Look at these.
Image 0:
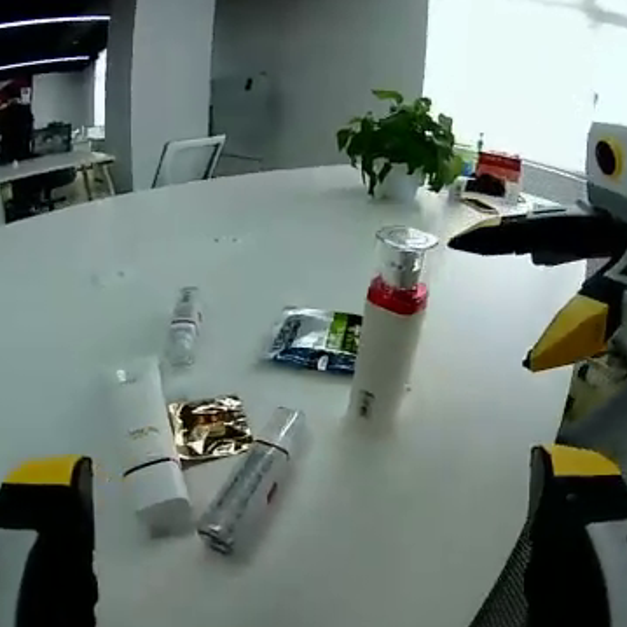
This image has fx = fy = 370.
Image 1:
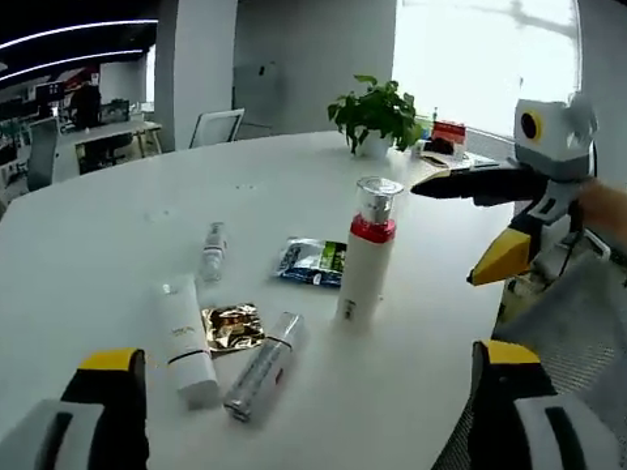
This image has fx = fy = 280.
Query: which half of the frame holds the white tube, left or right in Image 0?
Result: Left.
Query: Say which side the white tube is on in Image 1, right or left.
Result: Left.
